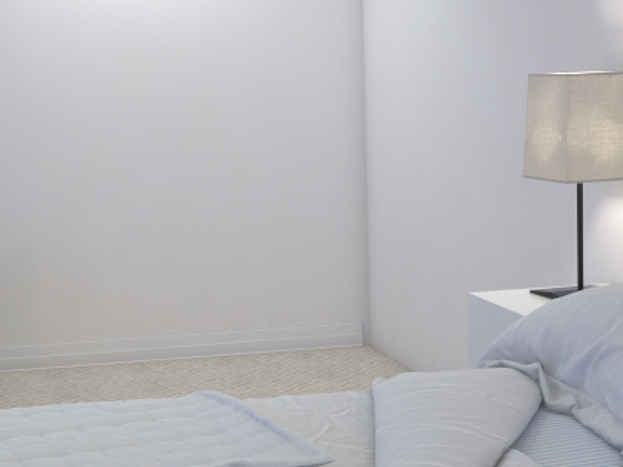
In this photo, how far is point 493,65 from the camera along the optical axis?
436 cm

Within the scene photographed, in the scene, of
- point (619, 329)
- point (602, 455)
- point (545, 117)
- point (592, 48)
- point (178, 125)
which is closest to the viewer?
point (602, 455)

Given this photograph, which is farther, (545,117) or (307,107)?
(307,107)

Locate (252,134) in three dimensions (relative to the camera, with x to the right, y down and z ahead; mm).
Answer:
(-246, -418, 5514)

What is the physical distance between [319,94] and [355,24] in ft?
1.09

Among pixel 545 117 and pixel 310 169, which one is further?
pixel 310 169

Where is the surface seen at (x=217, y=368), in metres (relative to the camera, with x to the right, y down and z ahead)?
(-0.38, 0.55, 5.35)

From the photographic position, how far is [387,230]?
545 centimetres

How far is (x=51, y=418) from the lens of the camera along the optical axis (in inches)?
103

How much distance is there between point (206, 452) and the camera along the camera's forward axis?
2334 millimetres

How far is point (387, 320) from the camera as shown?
552 cm

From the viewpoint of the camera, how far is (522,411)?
2.65 metres

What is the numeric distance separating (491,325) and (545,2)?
108 cm

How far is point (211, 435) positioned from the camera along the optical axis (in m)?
2.47

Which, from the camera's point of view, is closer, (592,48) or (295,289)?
(592,48)

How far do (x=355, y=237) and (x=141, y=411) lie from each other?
122 inches

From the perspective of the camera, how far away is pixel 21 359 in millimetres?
5340

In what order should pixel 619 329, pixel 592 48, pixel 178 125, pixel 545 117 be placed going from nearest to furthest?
pixel 619 329, pixel 545 117, pixel 592 48, pixel 178 125

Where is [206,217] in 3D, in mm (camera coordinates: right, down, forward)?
(-439, -68, 5502)

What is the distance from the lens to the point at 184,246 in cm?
549

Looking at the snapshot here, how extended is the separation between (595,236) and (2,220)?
2522 mm

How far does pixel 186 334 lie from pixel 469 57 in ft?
5.85

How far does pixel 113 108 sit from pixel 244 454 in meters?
3.21
